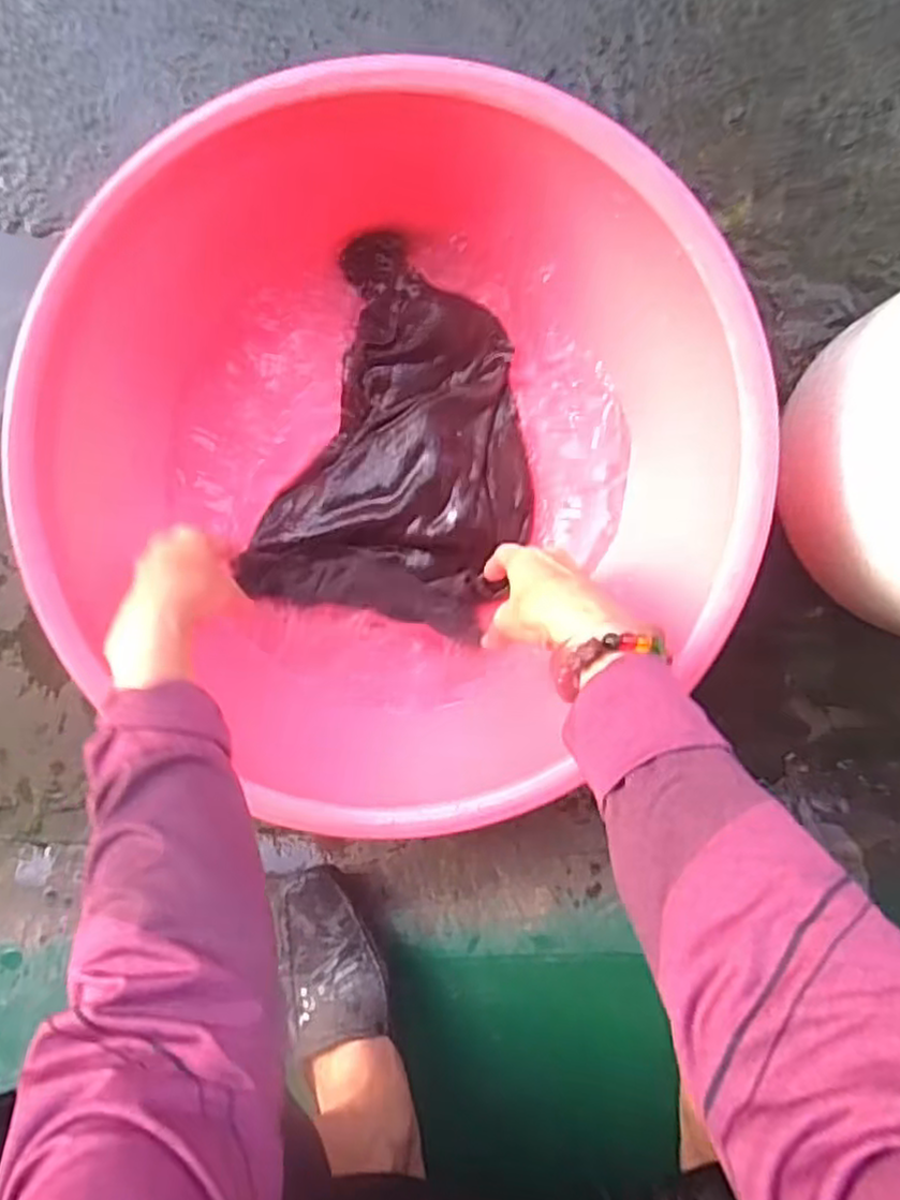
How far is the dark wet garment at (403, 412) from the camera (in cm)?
60.0
